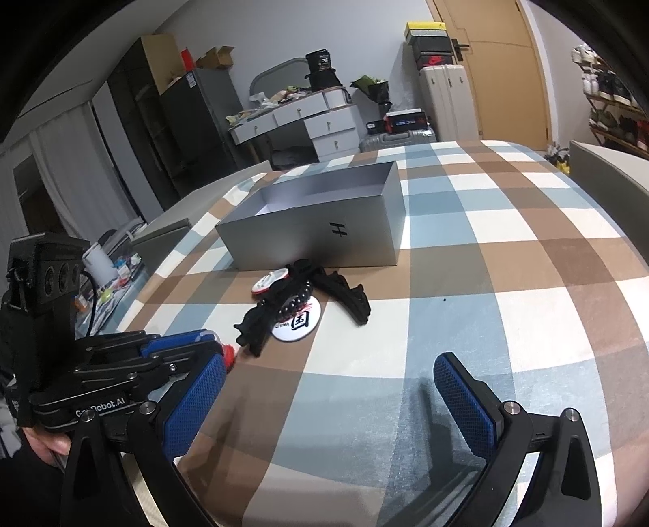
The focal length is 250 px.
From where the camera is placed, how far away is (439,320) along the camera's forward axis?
0.150 m

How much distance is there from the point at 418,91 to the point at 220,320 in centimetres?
217.0

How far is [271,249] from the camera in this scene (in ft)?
0.786

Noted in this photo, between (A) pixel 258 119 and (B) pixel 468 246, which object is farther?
(A) pixel 258 119

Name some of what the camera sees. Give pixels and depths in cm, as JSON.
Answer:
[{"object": "plaid cloth", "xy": [487, 284], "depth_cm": 15.7}, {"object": "open grey box", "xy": [316, 239], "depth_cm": 21.3}, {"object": "white badge", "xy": [296, 322], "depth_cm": 18.1}, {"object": "red clip", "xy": [230, 353], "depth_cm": 17.6}]

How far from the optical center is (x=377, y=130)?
4.418 ft

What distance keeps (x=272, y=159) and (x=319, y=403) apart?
2.146 meters

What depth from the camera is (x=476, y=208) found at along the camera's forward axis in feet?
0.775

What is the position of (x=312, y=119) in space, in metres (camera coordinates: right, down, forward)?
(-0.125, -1.120, 1.467)

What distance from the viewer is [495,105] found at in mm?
1344

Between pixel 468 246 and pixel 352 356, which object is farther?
pixel 468 246

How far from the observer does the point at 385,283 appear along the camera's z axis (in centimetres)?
19.3

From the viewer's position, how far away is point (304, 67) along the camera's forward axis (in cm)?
147.2

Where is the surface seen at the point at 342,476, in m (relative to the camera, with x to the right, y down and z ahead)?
(0.006, 0.096, 0.095)

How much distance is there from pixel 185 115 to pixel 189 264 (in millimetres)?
2056

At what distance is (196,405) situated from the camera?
76mm

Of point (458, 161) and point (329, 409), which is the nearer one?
point (329, 409)

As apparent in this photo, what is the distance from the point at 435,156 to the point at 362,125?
59.46 inches
